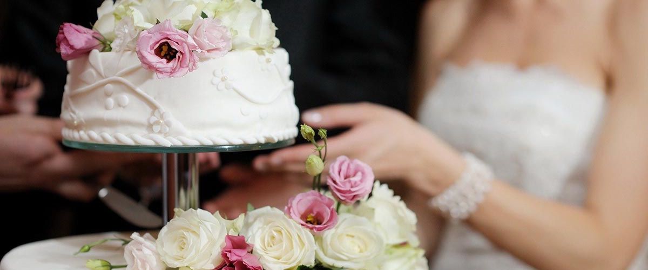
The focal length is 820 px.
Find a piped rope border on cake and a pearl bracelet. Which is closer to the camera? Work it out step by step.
Piped rope border on cake: pixel (174, 139), depth: about 58.4 cm
Pearl bracelet: pixel (465, 190), depth: about 90.3 cm
Compare the depths: 58.4 < 90.3
Closer to the camera: piped rope border on cake
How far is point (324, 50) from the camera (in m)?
1.142
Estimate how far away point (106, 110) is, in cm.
59.8
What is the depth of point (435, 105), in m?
1.069
